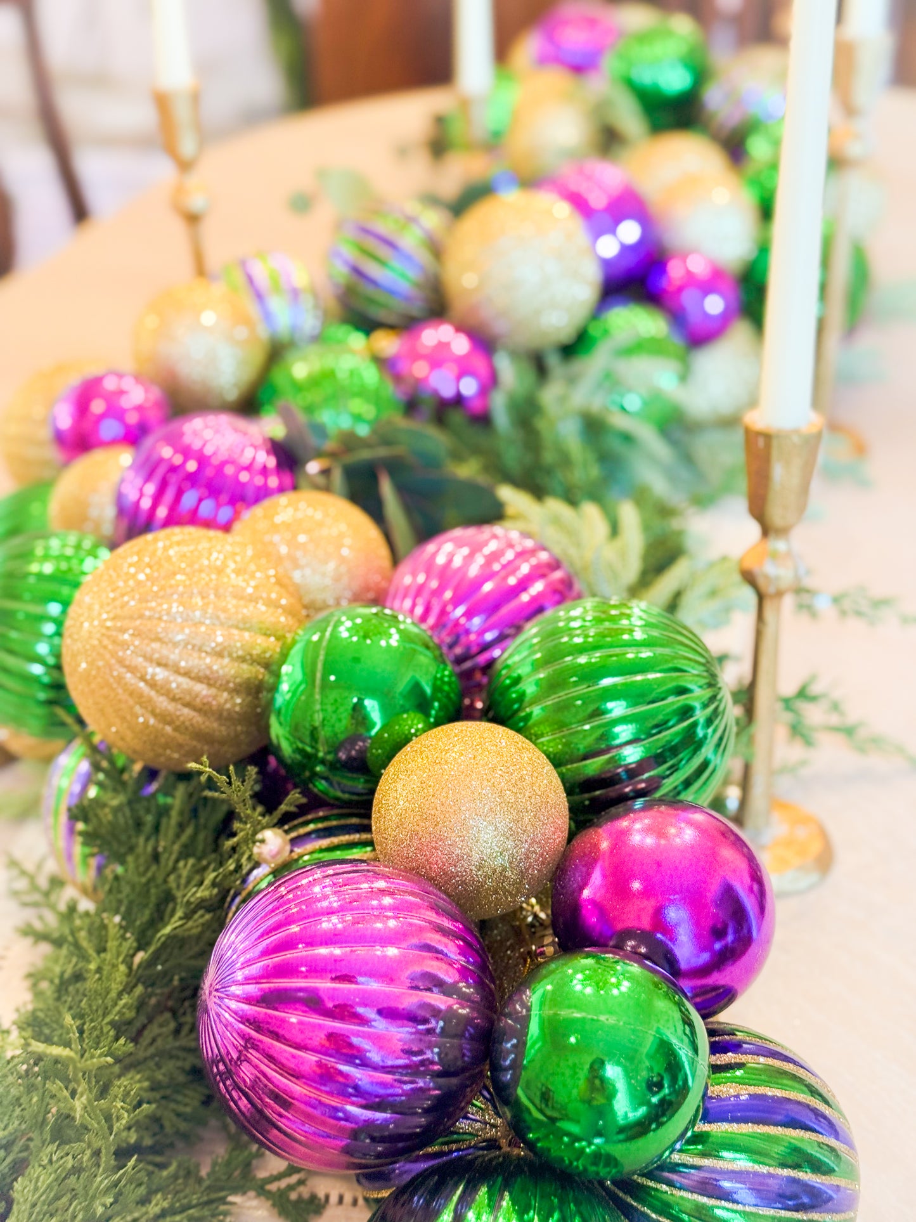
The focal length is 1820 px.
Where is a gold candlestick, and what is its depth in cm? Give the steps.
Location: (772, 582)
Edges: (757, 413), (780, 893)
Span in pixels = √((780 − 757)² + (893 − 413)²) = 481 px
Actual span ≈ 20.0 cm
Distance from the camera = focal length × actual span / span in pixels = 1820 × 20.0 / 481 = 75.7 cm
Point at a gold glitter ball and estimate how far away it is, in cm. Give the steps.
Location: (181, 647)
Edges: (125, 752), (237, 539)
Span in pixels = √((237 − 125)² + (752 − 539)²) = 241 px
Actual span ≈ 9.7 cm
Distance from the camera = focal length × actual span / span in pixels = 1820 × 9.7 / 241 = 73.3 cm
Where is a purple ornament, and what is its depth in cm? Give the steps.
Location: (347, 1017)
Edges: (310, 1169), (381, 865)
Span in pixels = √((381 − 310)² + (1169 − 865)²) = 312 px
Actual span ≈ 10.5 cm
Distance from the camera = focal length × actual span / span in pixels = 1820 × 10.5 / 312 = 61.2 cm
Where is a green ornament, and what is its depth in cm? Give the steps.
Location: (617, 704)
Edges: (509, 648), (727, 760)
Span in pixels = √((727 − 509)² + (760 − 648)²) = 245 px
Actual span ≈ 9.4 cm
Distance from the camera = focal length × actual span / span in pixels = 1820 × 9.4 / 245 = 69.8 cm
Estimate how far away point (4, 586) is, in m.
0.808
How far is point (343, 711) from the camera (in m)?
0.694
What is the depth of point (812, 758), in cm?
89.3
